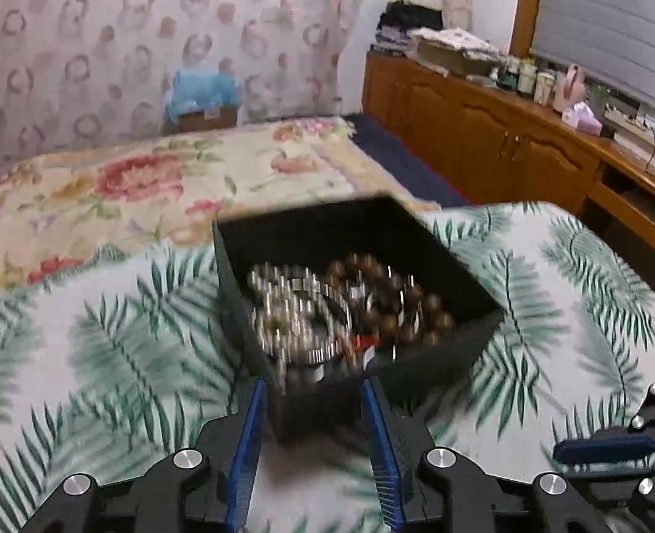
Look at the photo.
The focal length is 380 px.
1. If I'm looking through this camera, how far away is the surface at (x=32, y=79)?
124.0 centimetres
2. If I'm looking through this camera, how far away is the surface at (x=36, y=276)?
60.2 centimetres
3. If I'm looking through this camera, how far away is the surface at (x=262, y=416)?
10.5 centimetres
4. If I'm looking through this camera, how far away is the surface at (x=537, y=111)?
125.1 centimetres
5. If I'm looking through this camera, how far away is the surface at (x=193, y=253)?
27.6 centimetres
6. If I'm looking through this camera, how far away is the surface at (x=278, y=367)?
18.6 centimetres
